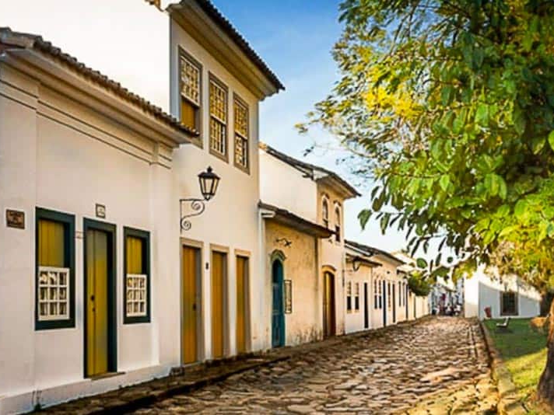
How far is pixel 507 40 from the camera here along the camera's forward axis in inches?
273

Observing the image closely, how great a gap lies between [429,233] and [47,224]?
17.7 feet

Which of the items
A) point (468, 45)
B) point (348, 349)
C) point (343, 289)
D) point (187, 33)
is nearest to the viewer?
point (468, 45)

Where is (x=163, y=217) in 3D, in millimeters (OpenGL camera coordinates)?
(-1760, -151, -13714)

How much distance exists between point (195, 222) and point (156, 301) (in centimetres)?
230

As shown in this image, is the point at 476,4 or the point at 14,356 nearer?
the point at 476,4

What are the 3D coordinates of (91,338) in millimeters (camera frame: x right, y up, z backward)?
(-2397, -1695, -11433)

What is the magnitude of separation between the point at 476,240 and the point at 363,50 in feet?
21.2

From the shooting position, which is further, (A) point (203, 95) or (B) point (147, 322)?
(A) point (203, 95)

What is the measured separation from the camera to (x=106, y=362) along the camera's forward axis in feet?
39.0

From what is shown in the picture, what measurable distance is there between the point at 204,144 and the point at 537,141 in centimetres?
1044

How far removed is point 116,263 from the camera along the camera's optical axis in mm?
12058

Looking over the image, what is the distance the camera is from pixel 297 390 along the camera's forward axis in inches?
508

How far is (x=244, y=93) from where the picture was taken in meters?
19.1

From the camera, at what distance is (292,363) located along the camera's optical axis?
17.6 m

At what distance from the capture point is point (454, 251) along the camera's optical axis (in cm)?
696

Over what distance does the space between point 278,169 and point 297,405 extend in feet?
54.8

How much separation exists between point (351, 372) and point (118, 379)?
17.1 feet

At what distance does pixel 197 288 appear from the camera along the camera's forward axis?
1575cm

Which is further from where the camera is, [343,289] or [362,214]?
[343,289]

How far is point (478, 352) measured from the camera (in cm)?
1975

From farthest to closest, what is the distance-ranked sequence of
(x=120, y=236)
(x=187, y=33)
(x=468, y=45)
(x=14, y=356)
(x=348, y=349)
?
(x=348, y=349), (x=187, y=33), (x=120, y=236), (x=14, y=356), (x=468, y=45)

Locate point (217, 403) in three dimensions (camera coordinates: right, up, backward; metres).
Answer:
(-0.76, -2.53, -11.31)
